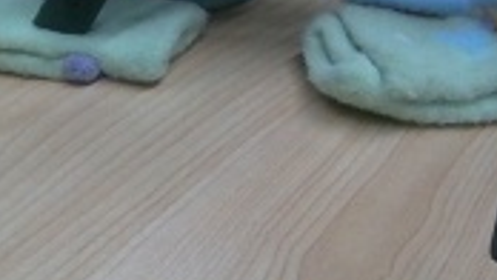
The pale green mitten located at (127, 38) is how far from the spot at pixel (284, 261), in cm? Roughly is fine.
~13 centimetres
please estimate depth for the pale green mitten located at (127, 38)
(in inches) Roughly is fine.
That's 11 inches.
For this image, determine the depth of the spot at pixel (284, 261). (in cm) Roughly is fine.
I'd say 19 centimetres.
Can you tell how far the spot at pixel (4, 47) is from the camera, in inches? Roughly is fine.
It's roughly 10 inches from the lens.
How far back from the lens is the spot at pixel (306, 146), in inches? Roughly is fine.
Its depth is about 9 inches.
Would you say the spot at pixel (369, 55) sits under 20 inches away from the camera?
Yes.
